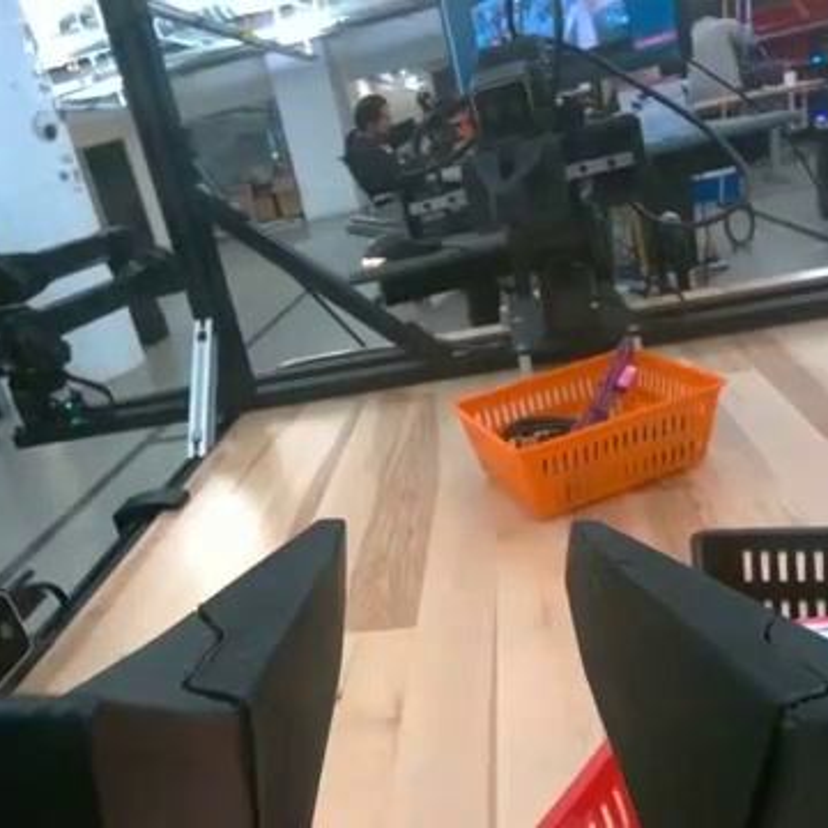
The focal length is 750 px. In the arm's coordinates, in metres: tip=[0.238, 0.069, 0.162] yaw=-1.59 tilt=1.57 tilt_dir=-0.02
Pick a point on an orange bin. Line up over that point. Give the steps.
Orange bin: pixel (645, 445)
Where the gripper would land: below the image
Offset right in the image: about 0.127 m
Offset up in the image: about 0.339 m
Image right, in the arm's axes = (cos(yaw), sin(yaw)) = (cos(-1.59), sin(-1.59)) = (-0.019, -1.000)
Image up, in the arm's axes = (-sin(yaw), cos(yaw)) = (1.000, -0.019)
Move = offset right * image right + offset up * image up = 0.127 * (-0.019, -1.000) + 0.339 * (1.000, -0.019) = (0.337, -0.133) m
New position = tip + move = (0.238, 0.069) + (0.337, -0.133) = (0.575, -0.064) m
Length of the move = sqrt(0.337^2 + (-0.133)^2) = 0.362 m
Already lined up (within 0.02 m)? 0.362 >= 0.02, so no
